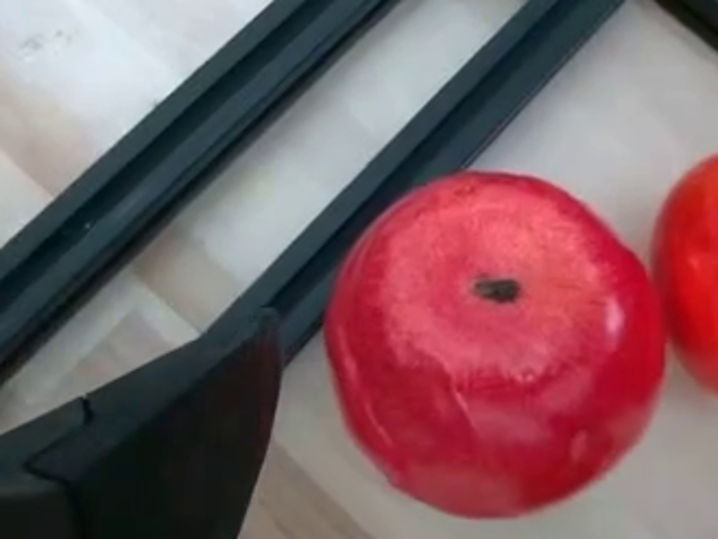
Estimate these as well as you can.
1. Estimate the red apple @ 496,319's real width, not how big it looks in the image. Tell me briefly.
The estimated width of the red apple @ 496,319 is 7.3 cm.
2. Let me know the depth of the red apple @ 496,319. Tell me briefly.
The range from the camera to the red apple @ 496,319 is 14.1 cm.
